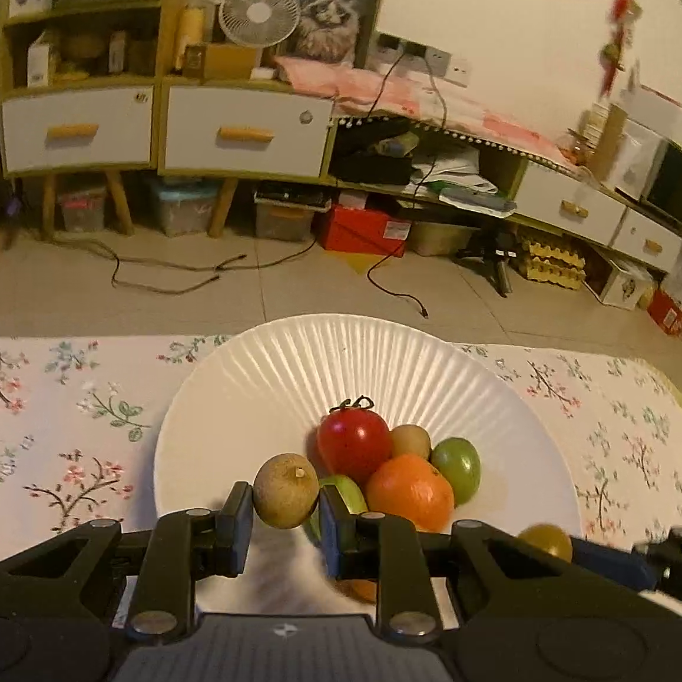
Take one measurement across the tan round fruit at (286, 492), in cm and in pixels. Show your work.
Actual span ≈ 2.6 cm
Opposite edges: (286, 453), (286, 528)
Apparent span = 528 - 453 = 75 px
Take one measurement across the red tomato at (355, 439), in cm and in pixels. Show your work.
Actual span ≈ 3.6 cm
Opposite edges: (327, 470), (378, 415)
Apparent span = sqrt((378 - 327)^2 + (470 - 415)^2) = 75 px
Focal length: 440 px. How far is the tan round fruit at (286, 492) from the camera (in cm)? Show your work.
Depth = focal length * actual span / apparent span = 440 * 2.6 / 75 = 15.3 cm
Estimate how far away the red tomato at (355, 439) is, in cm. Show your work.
Depth = focal length * actual span / apparent span = 440 * 3.6 / 75 = 21.1 cm
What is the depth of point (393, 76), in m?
0.876
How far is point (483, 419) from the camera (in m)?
0.236
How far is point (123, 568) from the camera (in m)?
0.088
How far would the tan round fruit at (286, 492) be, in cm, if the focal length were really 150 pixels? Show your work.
Depth = focal length * actual span / apparent span = 150 * 2.6 / 75 = 5.2 cm
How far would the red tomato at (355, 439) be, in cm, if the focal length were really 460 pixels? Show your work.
Depth = focal length * actual span / apparent span = 460 * 3.6 / 75 = 22.1 cm
